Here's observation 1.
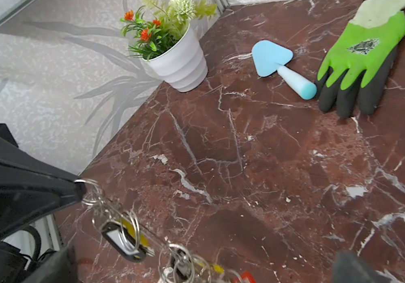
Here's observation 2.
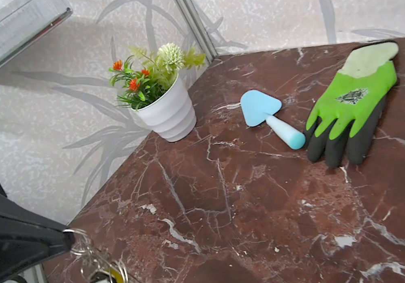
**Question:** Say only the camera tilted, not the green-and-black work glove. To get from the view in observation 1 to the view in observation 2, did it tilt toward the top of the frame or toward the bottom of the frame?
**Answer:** Toward the top of the frame.

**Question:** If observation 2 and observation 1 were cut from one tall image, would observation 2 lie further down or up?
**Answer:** Up.

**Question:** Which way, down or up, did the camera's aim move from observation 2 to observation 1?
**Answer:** Down.

